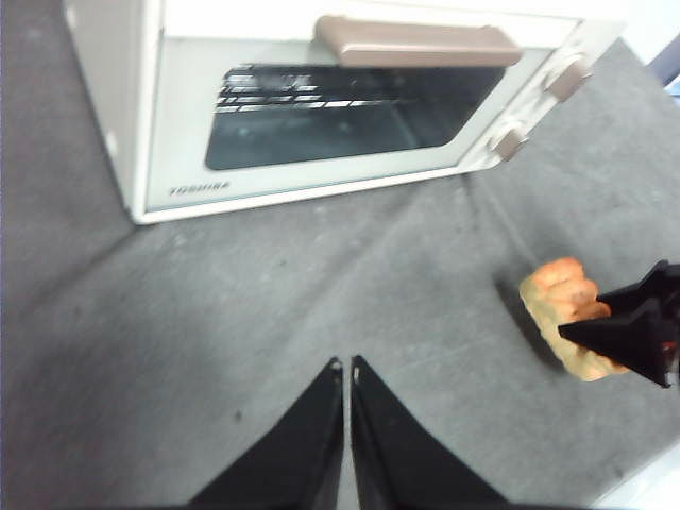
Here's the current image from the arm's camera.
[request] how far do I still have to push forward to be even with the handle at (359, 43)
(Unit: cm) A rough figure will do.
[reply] 14
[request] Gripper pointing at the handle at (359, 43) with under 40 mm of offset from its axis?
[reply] no
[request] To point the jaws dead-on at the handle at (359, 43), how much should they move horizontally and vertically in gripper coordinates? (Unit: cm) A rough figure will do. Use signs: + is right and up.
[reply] (1, 9)
